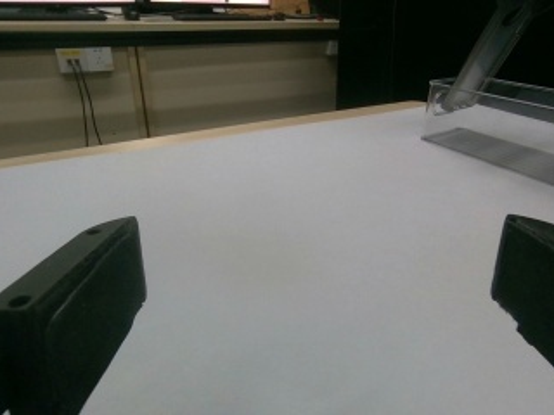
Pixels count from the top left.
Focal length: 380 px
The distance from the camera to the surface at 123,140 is 1.47 metres.
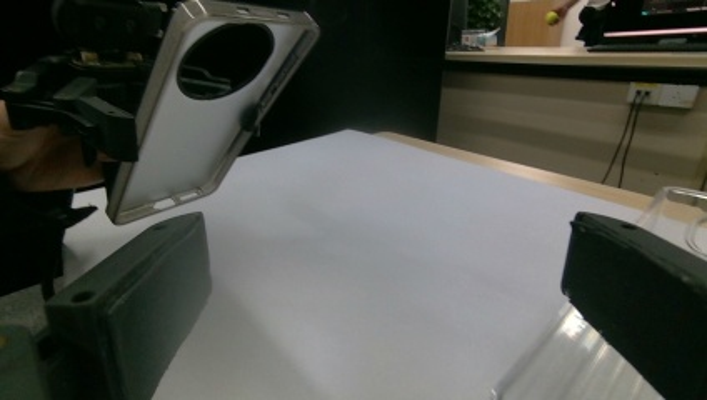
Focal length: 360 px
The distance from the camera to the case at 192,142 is 0.21 metres.
